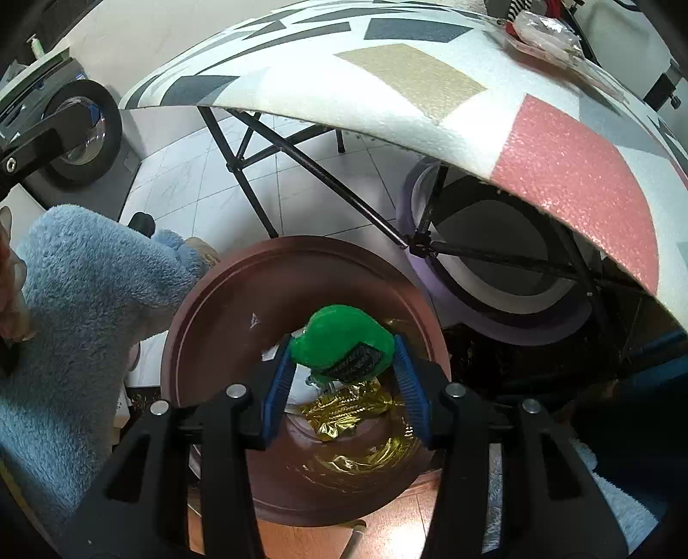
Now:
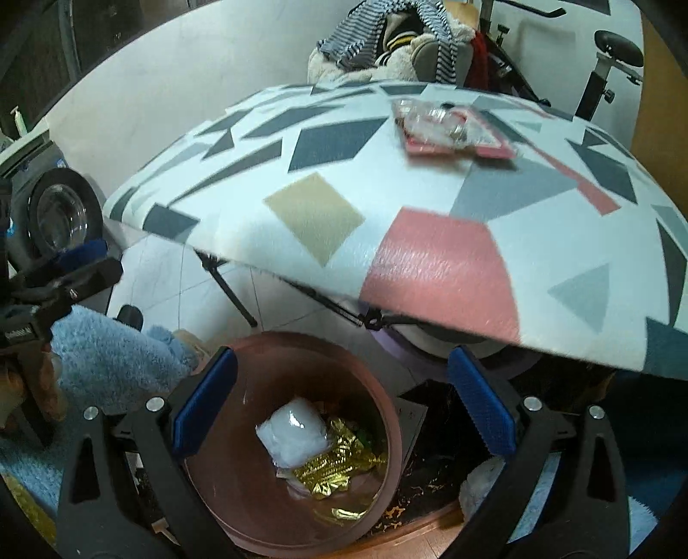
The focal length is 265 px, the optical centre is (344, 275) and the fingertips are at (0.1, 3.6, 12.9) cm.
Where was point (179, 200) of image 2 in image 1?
[213, 67]
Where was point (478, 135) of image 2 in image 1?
[586, 67]
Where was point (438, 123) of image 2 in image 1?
[554, 34]
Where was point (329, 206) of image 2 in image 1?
[430, 66]
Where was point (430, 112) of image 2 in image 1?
[543, 22]
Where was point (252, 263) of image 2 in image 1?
[319, 117]
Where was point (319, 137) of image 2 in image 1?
[396, 24]
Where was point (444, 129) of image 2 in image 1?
[560, 41]
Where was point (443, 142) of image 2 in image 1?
[559, 53]
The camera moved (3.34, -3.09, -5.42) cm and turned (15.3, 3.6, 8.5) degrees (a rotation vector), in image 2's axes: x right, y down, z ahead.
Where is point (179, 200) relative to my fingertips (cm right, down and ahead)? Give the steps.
Same point in image 1: (213, 67)
Lens distortion: too large to triangulate
Depth by eye ≈ 23.4 cm
Right of the camera ≈ -17.6 cm
Down from the camera ≈ -8.0 cm
Offset = (right, down, depth) - fingertips = (-17.6, -8.0, 23.4) - (0.1, 3.6, 12.9) = (-17.7, -11.6, 10.5) cm
Between the fingers? no
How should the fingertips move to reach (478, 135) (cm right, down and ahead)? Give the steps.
Same point in image 1: (586, 67)
Lens distortion: too large to triangulate
Depth by eye ≈ 20.1 cm
Right of the camera ≈ 12.6 cm
Down from the camera ≈ -13.2 cm
Offset = (right, down, depth) - fingertips = (12.6, -13.2, 20.1) - (0.1, 3.6, 12.9) = (12.5, -16.8, 7.2) cm
Between the fingers? no
